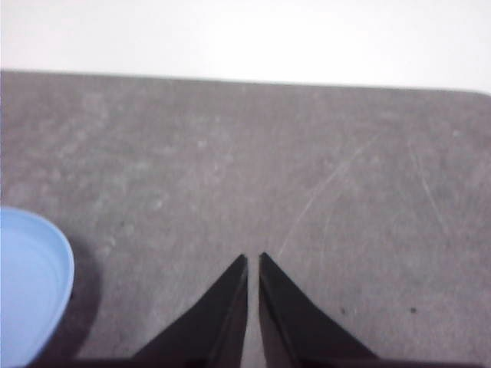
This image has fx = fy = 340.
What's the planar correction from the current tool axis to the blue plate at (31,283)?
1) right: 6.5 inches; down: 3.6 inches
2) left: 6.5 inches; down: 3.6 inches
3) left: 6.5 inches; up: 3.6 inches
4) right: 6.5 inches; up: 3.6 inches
2
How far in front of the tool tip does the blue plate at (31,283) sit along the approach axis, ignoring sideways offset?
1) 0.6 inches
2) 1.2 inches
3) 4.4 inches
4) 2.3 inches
3
